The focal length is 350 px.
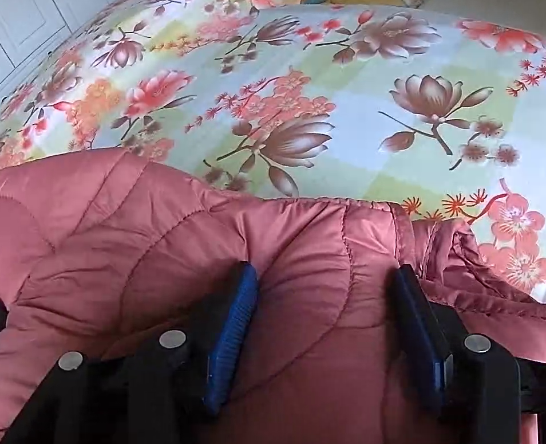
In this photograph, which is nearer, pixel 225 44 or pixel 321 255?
pixel 321 255

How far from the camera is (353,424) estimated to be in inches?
2.85

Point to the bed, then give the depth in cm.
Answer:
(435, 80), 20.2 cm

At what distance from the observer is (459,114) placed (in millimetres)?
180

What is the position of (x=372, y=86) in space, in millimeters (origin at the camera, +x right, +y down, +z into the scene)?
(66, -91, 218)

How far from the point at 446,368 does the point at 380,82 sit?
0.201 m

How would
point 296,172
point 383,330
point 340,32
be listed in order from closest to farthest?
point 383,330
point 296,172
point 340,32

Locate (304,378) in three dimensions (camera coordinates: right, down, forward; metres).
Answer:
(0.007, 0.041, 0.085)

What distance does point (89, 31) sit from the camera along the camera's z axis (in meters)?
0.416

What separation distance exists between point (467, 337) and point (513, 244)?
84 mm

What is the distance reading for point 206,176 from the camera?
22.2 cm

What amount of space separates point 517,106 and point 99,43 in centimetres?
45.1

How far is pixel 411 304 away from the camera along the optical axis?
9.0 cm

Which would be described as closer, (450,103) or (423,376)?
(423,376)

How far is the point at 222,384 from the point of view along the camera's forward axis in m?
0.077

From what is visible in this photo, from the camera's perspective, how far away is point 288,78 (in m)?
0.254

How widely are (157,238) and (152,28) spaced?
34.8 cm

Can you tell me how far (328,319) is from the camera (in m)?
0.097
